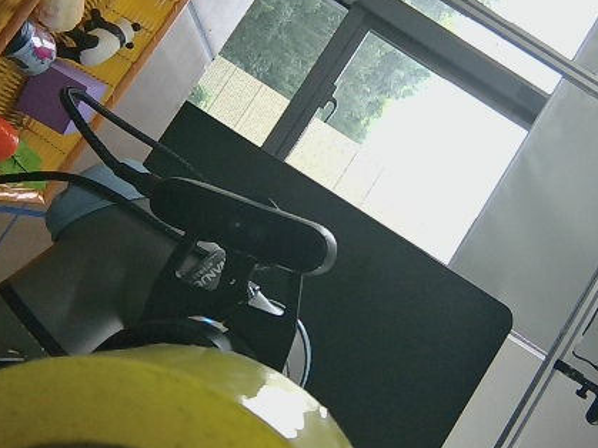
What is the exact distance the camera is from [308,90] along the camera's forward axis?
2.780 metres

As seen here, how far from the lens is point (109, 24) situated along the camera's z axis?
74.6 centimetres

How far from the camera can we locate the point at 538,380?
1308 mm

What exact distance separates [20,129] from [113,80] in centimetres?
12.1

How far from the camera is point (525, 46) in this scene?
4.407ft

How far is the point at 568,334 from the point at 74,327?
1.142 meters

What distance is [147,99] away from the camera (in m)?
1.148

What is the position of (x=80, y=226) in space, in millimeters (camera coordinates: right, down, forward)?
(-141, 1, 437)

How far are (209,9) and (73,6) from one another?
0.552 m

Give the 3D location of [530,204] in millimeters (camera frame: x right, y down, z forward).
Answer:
(883, -73, 2505)

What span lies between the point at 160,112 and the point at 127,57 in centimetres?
44.8

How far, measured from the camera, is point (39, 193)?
0.781m

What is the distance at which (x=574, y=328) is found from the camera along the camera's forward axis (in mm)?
1305

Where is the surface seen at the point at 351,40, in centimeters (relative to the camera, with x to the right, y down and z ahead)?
(22.3, -77.7, 276.5)

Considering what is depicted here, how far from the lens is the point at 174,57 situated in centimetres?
113.7

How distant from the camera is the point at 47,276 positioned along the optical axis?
1.311 feet

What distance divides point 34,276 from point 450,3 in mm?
1159

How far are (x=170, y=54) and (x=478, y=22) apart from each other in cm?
64.7
